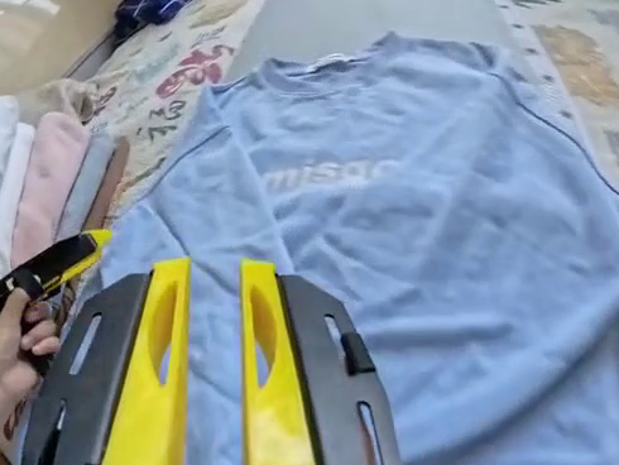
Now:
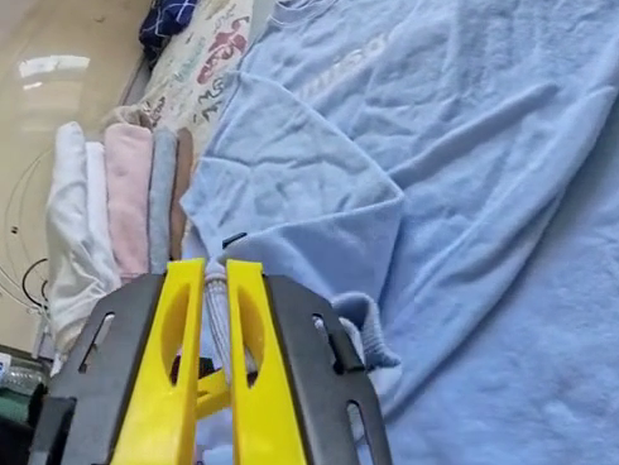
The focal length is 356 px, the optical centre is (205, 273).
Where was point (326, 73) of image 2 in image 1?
[293, 172]
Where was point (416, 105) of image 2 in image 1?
[372, 269]
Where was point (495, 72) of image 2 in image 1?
[463, 278]
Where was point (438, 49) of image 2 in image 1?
[418, 221]
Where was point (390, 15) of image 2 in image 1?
[383, 145]
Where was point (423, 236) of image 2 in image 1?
hidden
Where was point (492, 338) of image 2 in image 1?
out of view
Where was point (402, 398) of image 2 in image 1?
out of view
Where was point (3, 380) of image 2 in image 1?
out of view
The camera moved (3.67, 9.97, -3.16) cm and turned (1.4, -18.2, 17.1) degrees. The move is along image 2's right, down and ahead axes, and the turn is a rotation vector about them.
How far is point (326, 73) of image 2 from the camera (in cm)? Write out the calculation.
In image 1: (293, 172)
Lens distortion: too large to triangulate
Depth ~ 40.9 cm
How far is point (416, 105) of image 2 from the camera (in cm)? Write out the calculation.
In image 1: (372, 269)
Lens distortion: too large to triangulate
Depth ~ 27.6 cm
